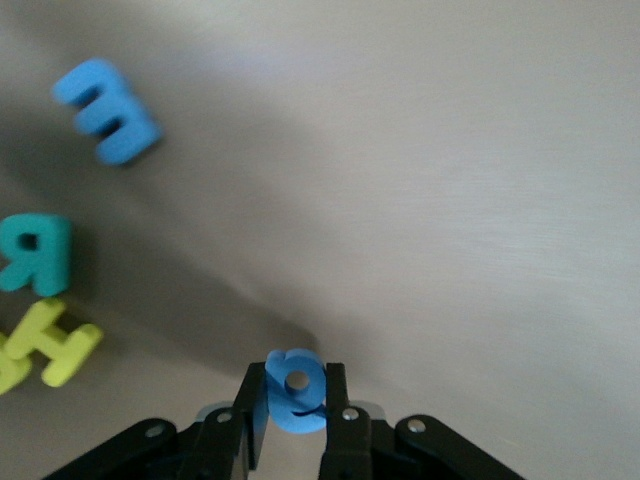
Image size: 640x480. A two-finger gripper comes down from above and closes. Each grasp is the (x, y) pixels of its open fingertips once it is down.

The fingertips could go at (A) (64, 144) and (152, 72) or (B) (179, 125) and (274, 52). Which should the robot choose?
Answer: A

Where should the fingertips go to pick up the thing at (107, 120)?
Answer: [[66, 145], [155, 81]]

